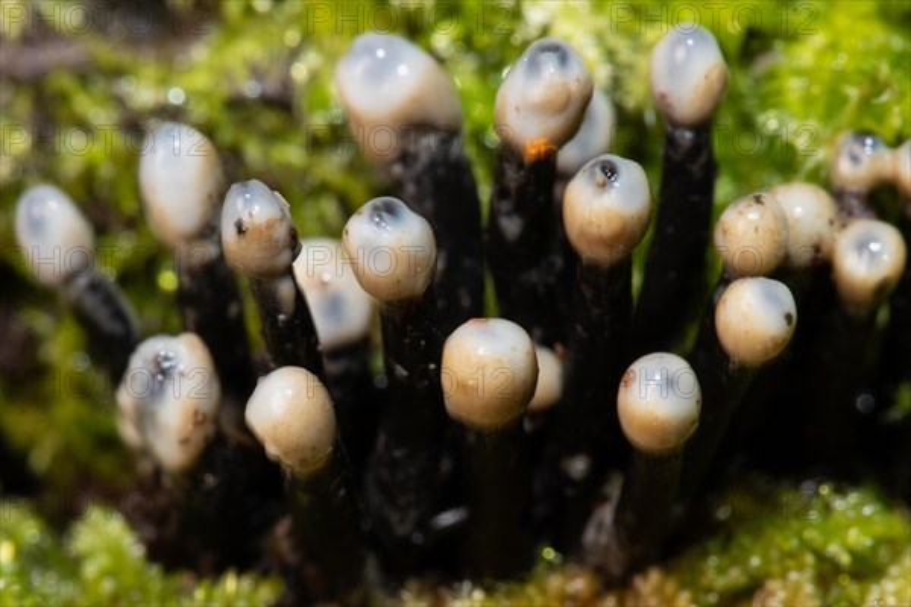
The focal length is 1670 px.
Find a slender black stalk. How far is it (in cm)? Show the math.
Pixel: (682, 184)
Opposite edges: (667, 348), (694, 26)
Size in pixels = √((694 − 667)² + (348 − 26)²) = 323 px
Physical size ≈ 1.0 cm
Depth = focal length × physical size / size in pixels = 1670 × 1.0 / 323 = 5.2 cm
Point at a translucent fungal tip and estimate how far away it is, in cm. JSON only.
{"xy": [542, 99], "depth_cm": 4.8}
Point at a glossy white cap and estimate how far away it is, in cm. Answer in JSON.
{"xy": [169, 399], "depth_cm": 5.1}
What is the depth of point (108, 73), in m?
0.063
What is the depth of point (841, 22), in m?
0.058
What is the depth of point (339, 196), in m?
0.063
